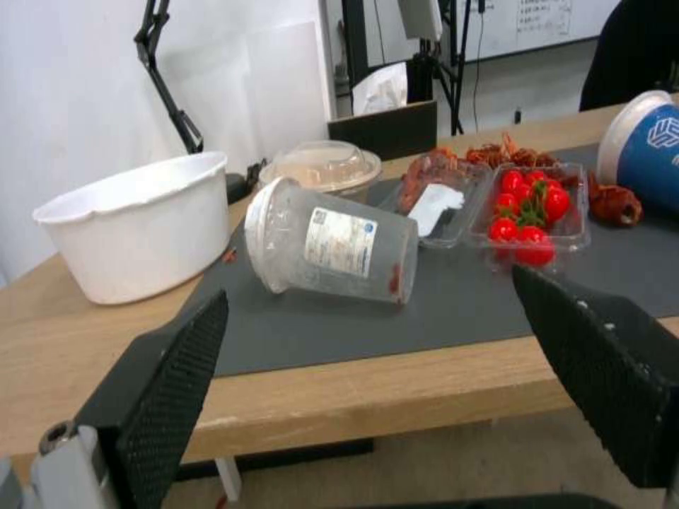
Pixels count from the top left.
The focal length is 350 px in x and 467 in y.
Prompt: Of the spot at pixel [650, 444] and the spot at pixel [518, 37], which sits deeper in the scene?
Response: That's the spot at pixel [518, 37].

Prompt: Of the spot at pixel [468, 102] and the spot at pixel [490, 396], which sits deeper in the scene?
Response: That's the spot at pixel [468, 102].

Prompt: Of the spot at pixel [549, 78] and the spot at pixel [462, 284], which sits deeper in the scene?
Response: That's the spot at pixel [549, 78].

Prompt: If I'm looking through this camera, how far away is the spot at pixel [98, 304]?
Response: Approximately 42.5 cm.

